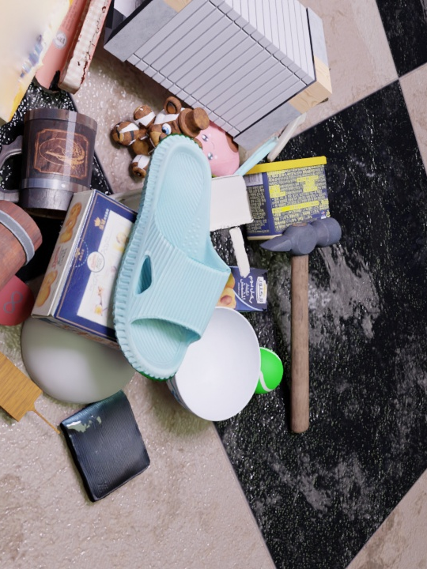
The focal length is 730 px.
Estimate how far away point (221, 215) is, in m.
0.85
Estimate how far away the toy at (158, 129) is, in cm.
89.4
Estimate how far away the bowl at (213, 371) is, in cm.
94.2
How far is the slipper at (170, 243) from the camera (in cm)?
78.6
